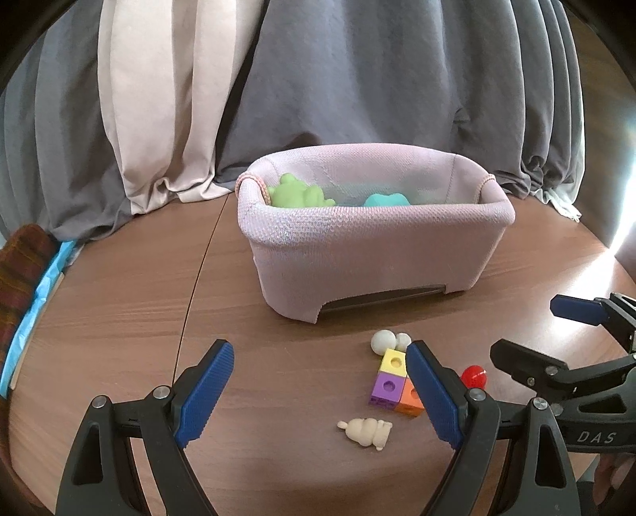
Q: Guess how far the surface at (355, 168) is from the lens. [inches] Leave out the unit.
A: 9.4
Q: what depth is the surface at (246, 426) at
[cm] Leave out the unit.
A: 14.5
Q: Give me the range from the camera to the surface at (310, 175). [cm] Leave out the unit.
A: 23.2
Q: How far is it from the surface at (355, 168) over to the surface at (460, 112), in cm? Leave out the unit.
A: 41.7
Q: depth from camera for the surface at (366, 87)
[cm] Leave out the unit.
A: 37.3
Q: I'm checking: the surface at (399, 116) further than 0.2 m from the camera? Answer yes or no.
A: yes
